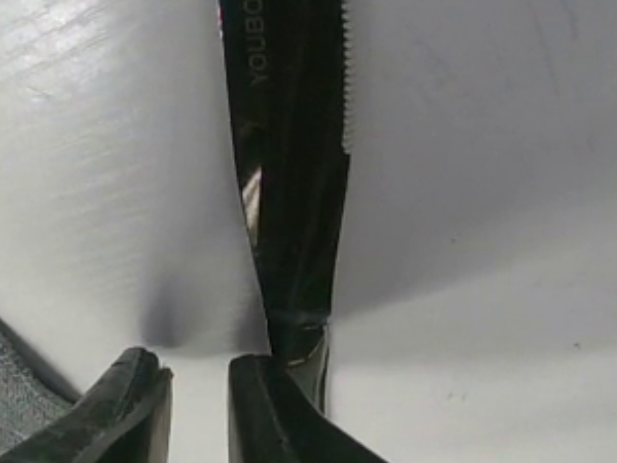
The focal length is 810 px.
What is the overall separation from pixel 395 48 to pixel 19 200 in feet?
0.20

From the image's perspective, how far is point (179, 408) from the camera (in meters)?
0.17

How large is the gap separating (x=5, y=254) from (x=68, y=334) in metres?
0.02

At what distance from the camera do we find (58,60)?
0.10 meters

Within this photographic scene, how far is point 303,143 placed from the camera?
0.11 meters

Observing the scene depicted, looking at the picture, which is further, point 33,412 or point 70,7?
point 33,412

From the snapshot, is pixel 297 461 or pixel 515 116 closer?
pixel 297 461

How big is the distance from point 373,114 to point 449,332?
5.1 cm

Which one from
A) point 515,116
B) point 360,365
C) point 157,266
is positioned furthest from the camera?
point 360,365

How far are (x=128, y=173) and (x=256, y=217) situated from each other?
0.79 inches

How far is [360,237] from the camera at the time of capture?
0.13 metres

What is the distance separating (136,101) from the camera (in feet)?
0.36

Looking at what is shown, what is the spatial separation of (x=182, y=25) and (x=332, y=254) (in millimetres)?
45

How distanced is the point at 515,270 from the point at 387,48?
48 mm

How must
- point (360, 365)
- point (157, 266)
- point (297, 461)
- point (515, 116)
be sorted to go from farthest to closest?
point (360, 365)
point (157, 266)
point (515, 116)
point (297, 461)

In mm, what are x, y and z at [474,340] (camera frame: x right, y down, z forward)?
(29, 20, 148)

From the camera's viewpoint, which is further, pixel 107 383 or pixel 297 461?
pixel 107 383

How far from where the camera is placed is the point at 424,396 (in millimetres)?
161

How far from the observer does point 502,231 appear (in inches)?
5.01

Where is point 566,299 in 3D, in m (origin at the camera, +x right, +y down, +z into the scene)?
(0.042, 0.011, 0.139)

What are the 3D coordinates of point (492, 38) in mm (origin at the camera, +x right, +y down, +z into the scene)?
(22, -24, 103)

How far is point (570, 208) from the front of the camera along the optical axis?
12.4cm

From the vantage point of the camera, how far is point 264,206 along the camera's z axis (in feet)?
0.40
